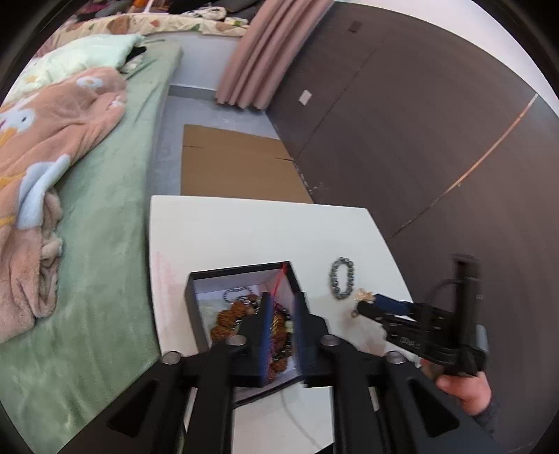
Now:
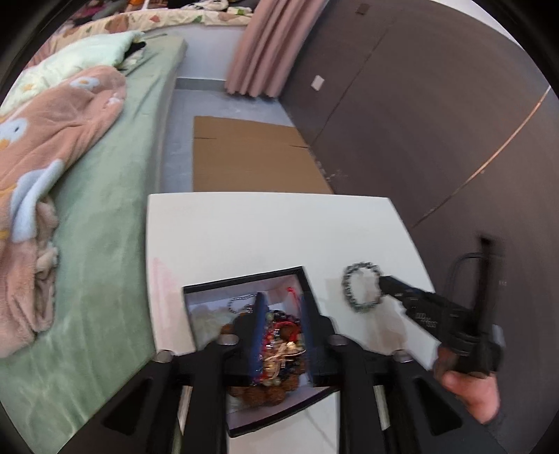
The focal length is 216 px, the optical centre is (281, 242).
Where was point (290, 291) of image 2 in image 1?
[279, 284]
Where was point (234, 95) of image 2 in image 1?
[223, 105]
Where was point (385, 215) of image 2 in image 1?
[364, 226]
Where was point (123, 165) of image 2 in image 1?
[125, 167]
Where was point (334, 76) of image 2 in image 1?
[321, 91]
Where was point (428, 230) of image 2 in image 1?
[405, 240]
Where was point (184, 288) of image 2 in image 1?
[189, 274]
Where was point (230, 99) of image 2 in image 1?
[219, 109]
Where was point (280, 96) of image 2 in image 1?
[267, 109]
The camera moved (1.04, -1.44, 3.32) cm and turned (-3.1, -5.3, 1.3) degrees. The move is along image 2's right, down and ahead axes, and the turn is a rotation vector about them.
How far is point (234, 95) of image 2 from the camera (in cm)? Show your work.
Match in image 1: (223, 105)
Lens distortion: too large to triangulate
Depth ~ 131.9 cm
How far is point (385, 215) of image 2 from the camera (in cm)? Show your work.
Match in image 1: (364, 226)
Lens distortion: too large to triangulate
Depth ~ 38.6 cm
